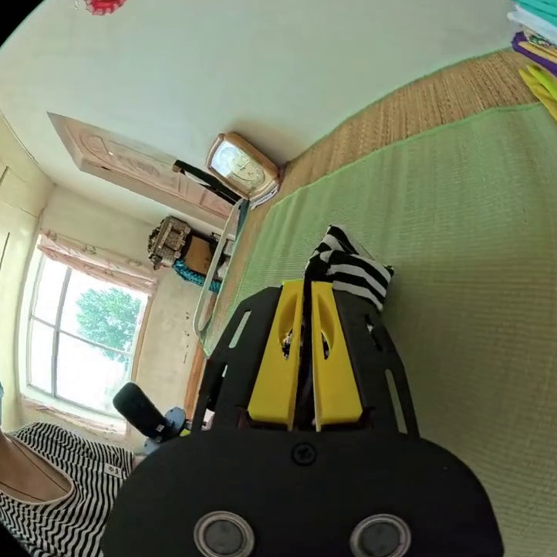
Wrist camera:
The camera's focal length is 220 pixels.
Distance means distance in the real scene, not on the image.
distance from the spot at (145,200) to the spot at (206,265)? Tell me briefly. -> Approximately 1.00 m.
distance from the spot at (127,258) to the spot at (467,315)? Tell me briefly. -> Approximately 3.29 m.
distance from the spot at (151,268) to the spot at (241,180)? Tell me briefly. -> Approximately 2.24 m.
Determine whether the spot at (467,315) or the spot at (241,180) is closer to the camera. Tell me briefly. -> The spot at (467,315) is closer to the camera.
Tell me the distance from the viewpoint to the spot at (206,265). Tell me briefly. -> 2.48 m or so.
